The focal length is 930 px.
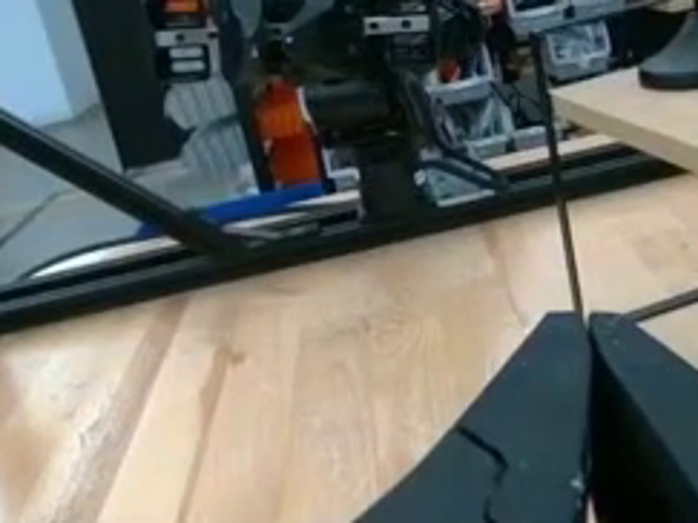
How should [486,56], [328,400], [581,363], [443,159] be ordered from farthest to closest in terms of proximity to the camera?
[486,56] > [443,159] > [328,400] > [581,363]

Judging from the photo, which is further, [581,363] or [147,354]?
[147,354]

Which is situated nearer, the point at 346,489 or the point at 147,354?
the point at 346,489

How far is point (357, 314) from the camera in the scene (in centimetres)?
65.2

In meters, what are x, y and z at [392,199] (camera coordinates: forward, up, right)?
(0.766, 0.051, 0.037)

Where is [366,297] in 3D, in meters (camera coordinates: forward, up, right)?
(0.676, -0.025, 0.015)

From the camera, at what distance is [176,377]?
0.627 metres

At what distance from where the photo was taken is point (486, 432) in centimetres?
7.4

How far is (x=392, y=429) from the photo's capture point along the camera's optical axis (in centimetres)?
49.6

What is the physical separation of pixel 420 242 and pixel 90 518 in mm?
347

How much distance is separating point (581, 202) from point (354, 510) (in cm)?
40.0

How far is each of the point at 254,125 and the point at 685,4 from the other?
1345 millimetres

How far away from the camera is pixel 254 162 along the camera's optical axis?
9.714 feet

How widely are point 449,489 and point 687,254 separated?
57.9 centimetres

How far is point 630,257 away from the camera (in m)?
0.620

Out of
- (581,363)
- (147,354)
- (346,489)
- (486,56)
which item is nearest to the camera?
(581,363)

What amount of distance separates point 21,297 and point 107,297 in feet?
0.270

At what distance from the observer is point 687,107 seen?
0.388m

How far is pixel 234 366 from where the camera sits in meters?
0.623

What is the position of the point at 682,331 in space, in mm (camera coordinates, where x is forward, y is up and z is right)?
(505, -40, 187)

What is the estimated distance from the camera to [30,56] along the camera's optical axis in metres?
5.475

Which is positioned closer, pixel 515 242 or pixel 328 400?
pixel 328 400

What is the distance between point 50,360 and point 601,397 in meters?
0.672
